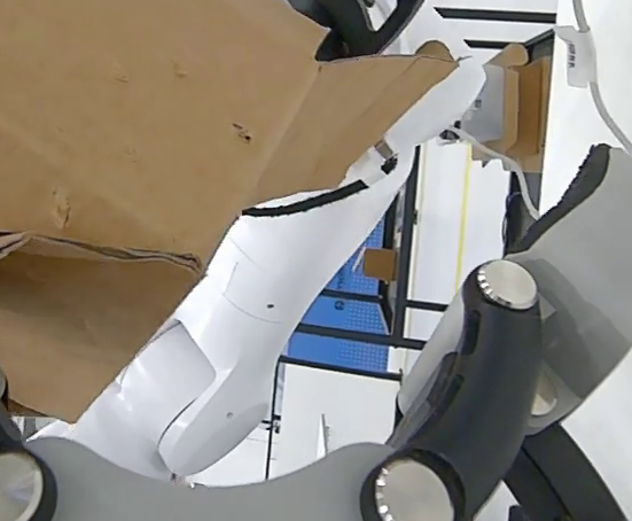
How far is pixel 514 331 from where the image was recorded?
0.089m

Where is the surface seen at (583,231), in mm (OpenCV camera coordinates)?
(45, -5, 102)

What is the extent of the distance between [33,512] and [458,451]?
0.048m

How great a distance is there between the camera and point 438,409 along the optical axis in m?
0.080

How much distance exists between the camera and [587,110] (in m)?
0.440

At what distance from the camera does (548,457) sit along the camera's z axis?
99mm

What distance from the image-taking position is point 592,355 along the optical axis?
10.0 cm

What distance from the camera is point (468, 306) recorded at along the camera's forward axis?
0.091 metres

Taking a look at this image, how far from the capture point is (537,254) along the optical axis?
102mm

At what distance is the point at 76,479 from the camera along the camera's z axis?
0.066 metres

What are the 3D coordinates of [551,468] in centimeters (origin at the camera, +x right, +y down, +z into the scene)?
(3.5, 3.1, 9.8)
